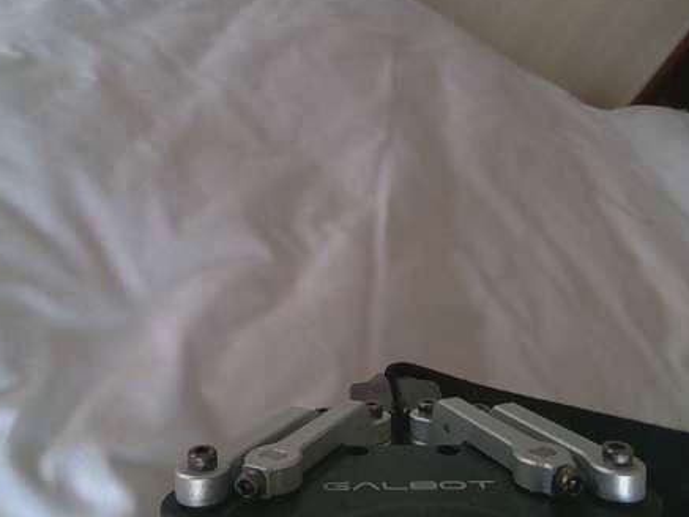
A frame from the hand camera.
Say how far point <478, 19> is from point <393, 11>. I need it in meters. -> Close to 2.322 meters.
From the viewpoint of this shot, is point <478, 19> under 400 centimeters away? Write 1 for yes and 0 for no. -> 1
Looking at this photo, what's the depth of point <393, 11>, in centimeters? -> 114.6 centimeters from the camera.
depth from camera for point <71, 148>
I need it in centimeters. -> The depth is 43.0 centimeters.
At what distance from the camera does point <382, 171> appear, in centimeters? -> About 62.4 centimeters.
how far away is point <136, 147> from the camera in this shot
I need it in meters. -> 0.468 meters or so.
